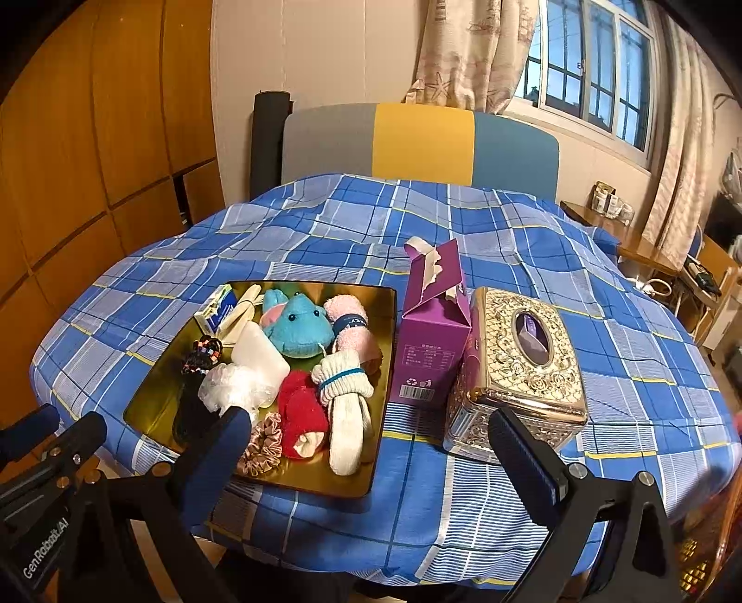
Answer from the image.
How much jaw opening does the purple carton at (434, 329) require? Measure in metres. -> 0.057 meters
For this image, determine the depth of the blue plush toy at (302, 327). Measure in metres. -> 0.314 meters
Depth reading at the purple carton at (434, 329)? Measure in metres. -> 0.230 meters
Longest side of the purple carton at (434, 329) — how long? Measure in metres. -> 0.166 meters
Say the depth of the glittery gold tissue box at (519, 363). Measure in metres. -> 0.211 meters
